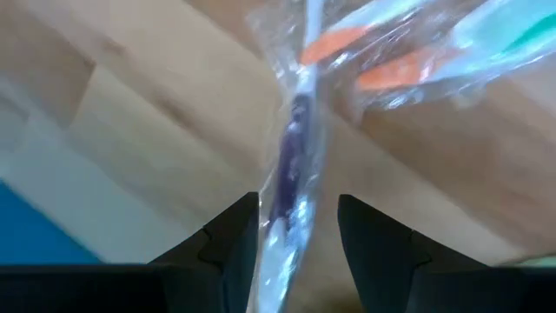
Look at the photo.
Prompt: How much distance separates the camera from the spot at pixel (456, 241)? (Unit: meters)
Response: 0.109 meters.

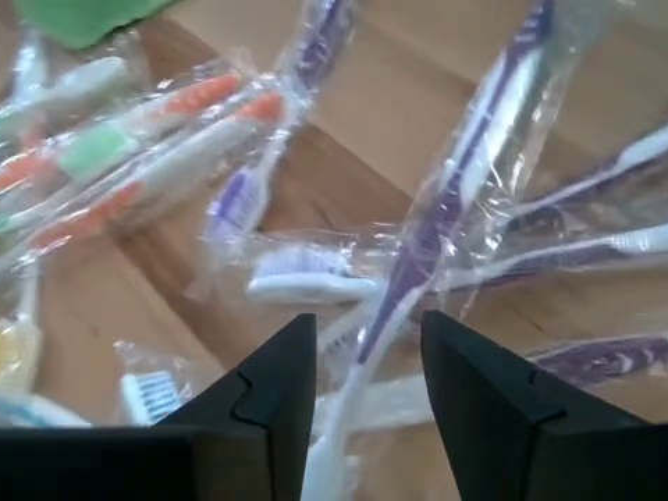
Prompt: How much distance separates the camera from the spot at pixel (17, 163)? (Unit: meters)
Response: 0.194 meters.

